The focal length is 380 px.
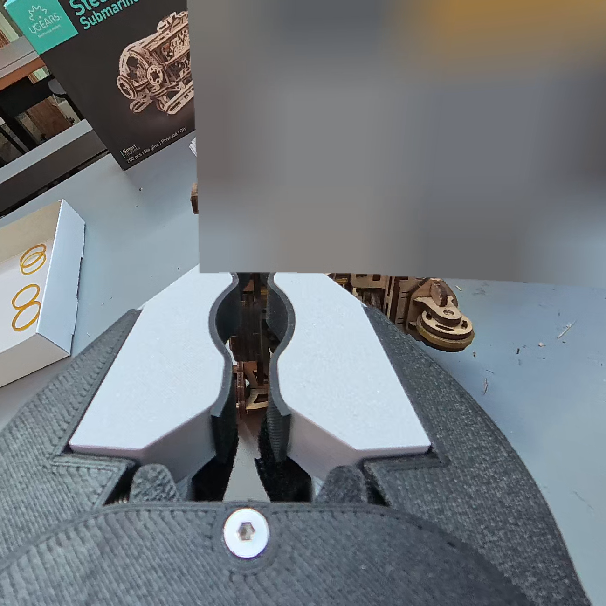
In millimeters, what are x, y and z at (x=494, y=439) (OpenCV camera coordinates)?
(32, 23, 73)

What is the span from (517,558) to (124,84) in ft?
1.426

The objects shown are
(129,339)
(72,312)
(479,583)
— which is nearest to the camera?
(479,583)

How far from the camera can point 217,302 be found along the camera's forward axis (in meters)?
0.096

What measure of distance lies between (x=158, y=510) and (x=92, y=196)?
42.5 cm

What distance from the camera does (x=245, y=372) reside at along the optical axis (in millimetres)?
167

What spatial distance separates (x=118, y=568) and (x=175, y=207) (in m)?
0.325

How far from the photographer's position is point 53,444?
63 millimetres

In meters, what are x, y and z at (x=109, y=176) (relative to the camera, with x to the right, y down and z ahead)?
(-0.229, -0.148, 0.402)

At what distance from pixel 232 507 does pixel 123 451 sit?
0.074ft

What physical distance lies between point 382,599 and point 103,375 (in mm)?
60

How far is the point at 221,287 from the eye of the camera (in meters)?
0.102

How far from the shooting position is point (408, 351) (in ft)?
0.289

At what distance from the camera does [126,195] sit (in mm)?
367

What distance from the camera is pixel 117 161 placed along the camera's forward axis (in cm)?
38.9

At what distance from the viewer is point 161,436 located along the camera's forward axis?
0.065 metres

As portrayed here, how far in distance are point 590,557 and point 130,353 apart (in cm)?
16.7

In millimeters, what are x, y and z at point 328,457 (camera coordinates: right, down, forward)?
(4, 27, 70)

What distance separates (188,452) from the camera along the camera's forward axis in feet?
0.230

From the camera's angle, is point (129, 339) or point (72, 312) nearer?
point (129, 339)

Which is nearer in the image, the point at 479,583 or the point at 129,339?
the point at 479,583

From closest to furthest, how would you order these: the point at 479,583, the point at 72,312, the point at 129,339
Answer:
the point at 479,583 → the point at 129,339 → the point at 72,312
